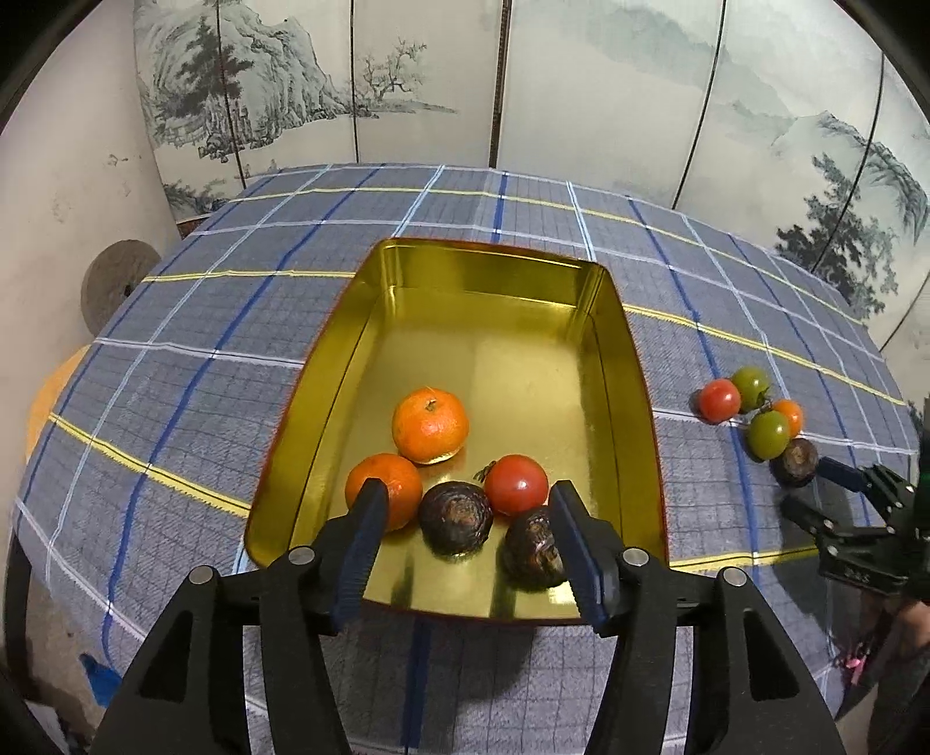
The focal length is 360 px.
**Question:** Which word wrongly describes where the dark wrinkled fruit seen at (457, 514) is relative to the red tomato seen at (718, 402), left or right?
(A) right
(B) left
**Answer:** (A)

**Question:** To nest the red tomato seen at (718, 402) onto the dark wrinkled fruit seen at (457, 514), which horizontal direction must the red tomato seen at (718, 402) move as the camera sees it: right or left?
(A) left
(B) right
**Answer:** (A)

